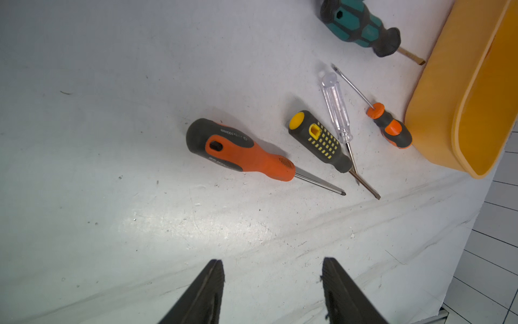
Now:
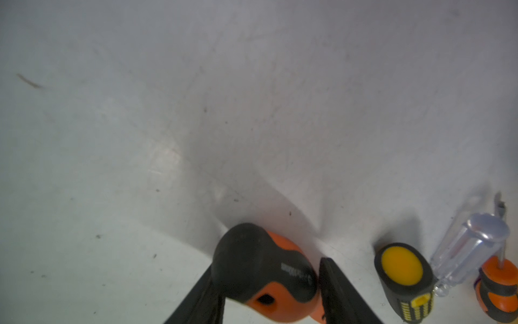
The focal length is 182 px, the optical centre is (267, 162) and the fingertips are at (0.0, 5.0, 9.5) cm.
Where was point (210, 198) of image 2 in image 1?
[171, 127]
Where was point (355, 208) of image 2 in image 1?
[256, 104]
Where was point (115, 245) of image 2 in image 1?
[131, 180]
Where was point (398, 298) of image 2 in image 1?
[303, 137]
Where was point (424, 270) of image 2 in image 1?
[305, 113]
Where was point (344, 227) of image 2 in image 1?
[259, 119]
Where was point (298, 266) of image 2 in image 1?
[234, 132]
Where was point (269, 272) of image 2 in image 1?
[212, 131]
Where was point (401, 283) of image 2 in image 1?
[298, 127]
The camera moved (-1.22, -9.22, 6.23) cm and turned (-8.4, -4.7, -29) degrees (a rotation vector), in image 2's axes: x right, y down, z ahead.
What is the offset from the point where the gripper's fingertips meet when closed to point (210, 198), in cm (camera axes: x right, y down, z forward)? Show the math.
Same point in image 1: (171, 127)
Lens distortion: small
Corrected for the turn = (171, 127) rotated by (8.4, 4.7, 29) degrees = (220, 61)
Parallax in y = 61 - 198 = -137 px
Pixels from centre = 61 - 162 = -101 px
Depth = (focal length · move down - pixels from centre · move ahead) / parallax = (182 · (-9.22) - (-101) · 6.23) / (-137) = (-1678.04 - (-629.23)) / (-137) = -1048.81 / (-137) = 7.7 cm
Right of the camera = (x - centre x) · depth / focal length = (210 - 267) · 7.7 / 182 = -2.4 cm
Down from the camera = (y - centre y) · depth / focal length = (198 - 162) · 7.7 / 182 = 1.5 cm
Offset = (right, down, depth) - fingertips = (-2.4, 1.5, 7.7) - (0.0, 5.0, 9.5) = (-2.4, -3.5, -1.8) cm
Between the fingers? no
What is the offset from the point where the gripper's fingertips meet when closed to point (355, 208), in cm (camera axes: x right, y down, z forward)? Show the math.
Same point in image 1: (256, 104)
Lens distortion: small
Corrected for the turn = (256, 104) rotated by (8.4, 4.7, 29) degrees = (308, 80)
Parallax in y = 80 - 208 = -128 px
Pixels from centre = 80 - 162 = -82 px
Depth = (focal length · move down - pixels from centre · move ahead) / parallax = (182 · (-9.22) - (-82) · 6.23) / (-128) = (-1678.04 - (-510.86)) / (-128) = -1167.18 / (-128) = 9.1 cm
Right of the camera = (x - centre x) · depth / focal length = (355 - 267) · 9.1 / 182 = 4.4 cm
Down from the camera = (y - centre y) · depth / focal length = (208 - 162) · 9.1 / 182 = 2.3 cm
Offset = (right, down, depth) - fingertips = (4.4, 2.3, 9.1) - (0.0, 5.0, 9.5) = (4.4, -2.7, -0.4) cm
Between the fingers? no
